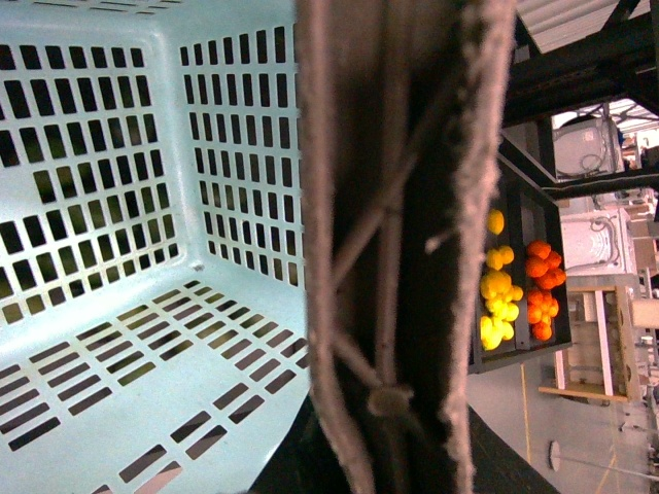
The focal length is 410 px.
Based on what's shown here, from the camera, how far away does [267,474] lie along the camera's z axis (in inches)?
2.18

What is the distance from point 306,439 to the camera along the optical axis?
61mm
